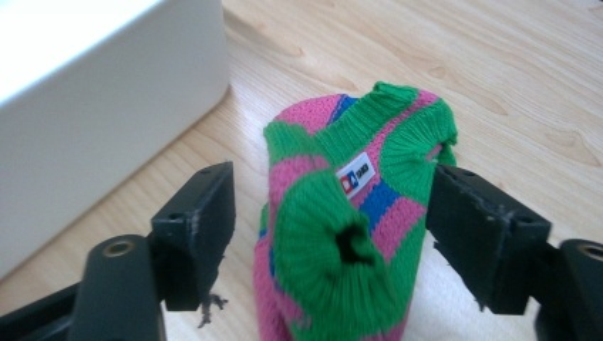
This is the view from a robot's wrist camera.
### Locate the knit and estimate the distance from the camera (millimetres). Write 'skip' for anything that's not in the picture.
(x=349, y=235), 116 millimeters

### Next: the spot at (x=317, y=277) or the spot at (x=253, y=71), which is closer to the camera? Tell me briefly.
Going with the spot at (x=317, y=277).

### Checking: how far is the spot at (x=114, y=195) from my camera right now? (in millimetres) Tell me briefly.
Around 178 millimeters.

